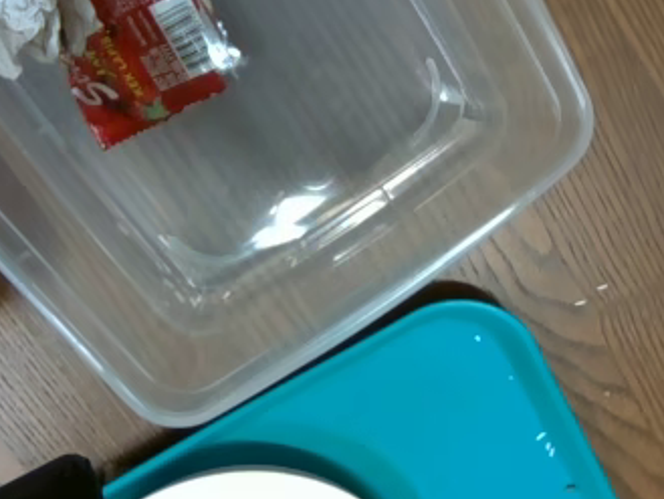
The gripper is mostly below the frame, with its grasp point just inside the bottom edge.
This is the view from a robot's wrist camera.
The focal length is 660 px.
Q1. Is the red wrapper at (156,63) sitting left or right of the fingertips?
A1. left

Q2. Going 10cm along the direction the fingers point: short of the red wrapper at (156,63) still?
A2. yes

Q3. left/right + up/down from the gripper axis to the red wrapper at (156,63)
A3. left: 10.4cm, up: 2.8cm

